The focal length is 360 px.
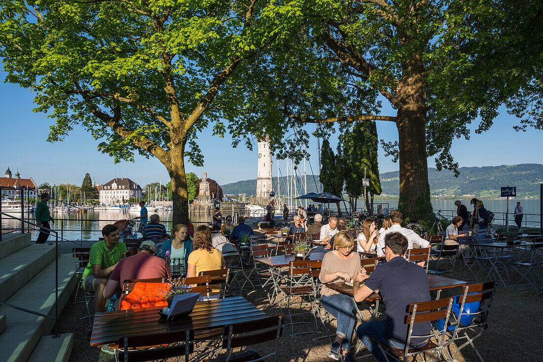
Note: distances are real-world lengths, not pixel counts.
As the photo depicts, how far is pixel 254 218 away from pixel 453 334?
27.2m

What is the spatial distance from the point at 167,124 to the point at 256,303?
7.06 metres

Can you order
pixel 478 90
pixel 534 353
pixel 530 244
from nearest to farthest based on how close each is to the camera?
pixel 534 353, pixel 530 244, pixel 478 90

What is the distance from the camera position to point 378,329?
345cm

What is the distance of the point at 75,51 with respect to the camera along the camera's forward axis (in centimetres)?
977

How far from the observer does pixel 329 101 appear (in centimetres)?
1602

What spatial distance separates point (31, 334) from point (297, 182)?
150 feet

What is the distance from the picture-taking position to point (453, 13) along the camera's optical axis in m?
9.53

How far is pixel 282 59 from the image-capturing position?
38.8 feet

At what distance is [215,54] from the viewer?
1048cm

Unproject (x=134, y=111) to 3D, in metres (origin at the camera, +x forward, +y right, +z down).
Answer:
(13.47, -5.15, -2.63)

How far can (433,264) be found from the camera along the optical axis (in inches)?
385

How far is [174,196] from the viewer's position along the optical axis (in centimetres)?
1109

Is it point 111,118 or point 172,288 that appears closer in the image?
point 172,288

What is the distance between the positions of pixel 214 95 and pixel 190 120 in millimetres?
1101

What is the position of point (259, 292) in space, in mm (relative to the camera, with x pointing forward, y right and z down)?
(7328, -248, 2279)

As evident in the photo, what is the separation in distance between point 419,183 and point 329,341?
33.2 ft

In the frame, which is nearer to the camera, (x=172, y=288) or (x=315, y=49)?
(x=172, y=288)

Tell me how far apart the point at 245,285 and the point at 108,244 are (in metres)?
3.40

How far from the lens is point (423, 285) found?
3.34m

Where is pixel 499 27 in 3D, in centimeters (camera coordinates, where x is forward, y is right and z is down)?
(878, 560, -376)

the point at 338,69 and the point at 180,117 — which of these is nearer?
the point at 180,117

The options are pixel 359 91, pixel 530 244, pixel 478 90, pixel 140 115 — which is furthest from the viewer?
pixel 359 91
